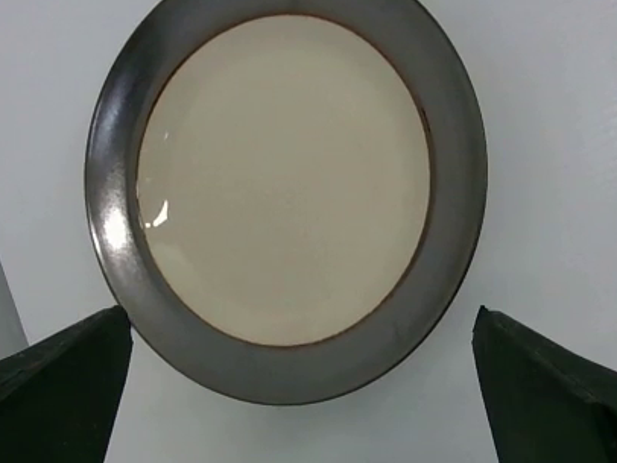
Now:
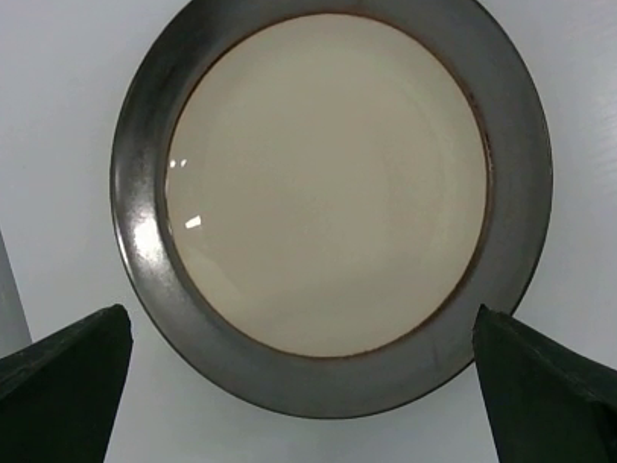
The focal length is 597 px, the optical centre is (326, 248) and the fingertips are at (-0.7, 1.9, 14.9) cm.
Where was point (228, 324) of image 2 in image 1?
[204, 322]
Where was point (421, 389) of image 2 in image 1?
[386, 364]
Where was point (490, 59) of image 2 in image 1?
[418, 42]
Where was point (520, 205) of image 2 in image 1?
[459, 177]
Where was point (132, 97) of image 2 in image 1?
[99, 115]
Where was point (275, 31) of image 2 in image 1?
[225, 38]
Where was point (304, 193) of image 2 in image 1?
[265, 190]
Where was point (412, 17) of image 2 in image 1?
[346, 10]
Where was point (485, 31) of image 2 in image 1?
[414, 17]
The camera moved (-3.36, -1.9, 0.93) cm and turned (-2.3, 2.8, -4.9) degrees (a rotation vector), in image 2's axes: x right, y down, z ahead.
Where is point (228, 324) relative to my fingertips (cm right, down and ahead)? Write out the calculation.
Same point in image 1: (204, 322)
Lens distortion: small
Without the rotation = (204, 322) rotated by (2.3, -2.8, 4.9) degrees = (169, 287)
Disparity in x = 169 - 228 = -59 px
Pixels from centre = 169 - 326 = -157 px
Depth = (focal length × move right - pixels from centre × move ahead) / disparity = (597 × (-3.36) - (-157) × 0.93) / (-59) = (-2005.92 - (-146.01)) / (-59) = -1859.91 / (-59) = 31.5 cm
Right of the camera = (x - centre x) × depth / focal length = (228 - 326) × 31.5 / 597 = -5.2 cm
Down from the camera = (y - centre y) × depth / focal length = (324 - 248) × 31.5 / 597 = 4.0 cm
From the fingertips = (right, down, depth) - fingertips = (-5.2, 4.0, 31.5) - (-0.7, 1.9, 14.9) = (-4.5, 2.1, 16.6) cm
Would the fingertips close on that exact spot? no
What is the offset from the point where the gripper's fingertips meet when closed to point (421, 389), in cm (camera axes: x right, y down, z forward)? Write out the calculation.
Same point in image 1: (386, 364)
Lens distortion: small
Without the rotation = (386, 364) rotated by (2.3, -2.8, 4.9) degrees = (347, 342)
Disparity in x = 347 - 421 = -74 px
Pixels from centre = 347 - 326 = 21 px
Depth = (focal length × move right - pixels from centre × move ahead) / disparity = (597 × (-3.36) - 21 × 0.93) / (-74) = (-2005.92 - 19.53) / (-74) = -2025.45 / (-74) = 27.4 cm
Right of the camera = (x - centre x) × depth / focal length = (421 - 326) × 27.4 / 597 = 4.4 cm
Down from the camera = (y - centre y) × depth / focal length = (389 - 248) × 27.4 / 597 = 6.5 cm
From the fingertips = (right, down, depth) - fingertips = (4.4, 6.5, 27.4) - (-0.7, 1.9, 14.9) = (5.1, 4.6, 12.5) cm
Would the fingertips close on that exact spot? no
